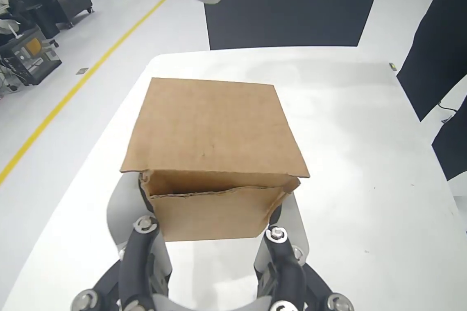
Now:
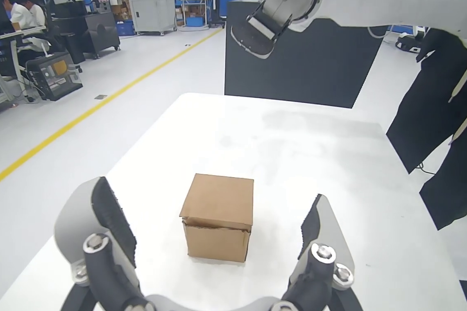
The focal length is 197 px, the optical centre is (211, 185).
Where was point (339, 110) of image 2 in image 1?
[341, 51]
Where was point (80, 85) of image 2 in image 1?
[59, 61]
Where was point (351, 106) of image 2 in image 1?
[356, 44]
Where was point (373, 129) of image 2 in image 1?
[382, 72]
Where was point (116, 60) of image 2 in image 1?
[91, 24]
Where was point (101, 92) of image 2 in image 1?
[82, 65]
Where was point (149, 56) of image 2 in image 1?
[126, 13]
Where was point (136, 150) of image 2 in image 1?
[107, 138]
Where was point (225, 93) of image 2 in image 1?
[210, 47]
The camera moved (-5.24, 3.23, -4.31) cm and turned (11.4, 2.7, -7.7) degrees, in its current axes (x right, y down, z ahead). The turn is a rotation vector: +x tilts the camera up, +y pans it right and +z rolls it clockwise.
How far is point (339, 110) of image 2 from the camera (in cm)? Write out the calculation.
In image 1: (341, 51)
Lens distortion: too large to triangulate
Depth by eye ≈ 56.2 cm
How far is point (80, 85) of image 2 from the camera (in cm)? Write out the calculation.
In image 1: (59, 61)
Lens distortion: too large to triangulate
Depth by eye ≈ 246.5 cm
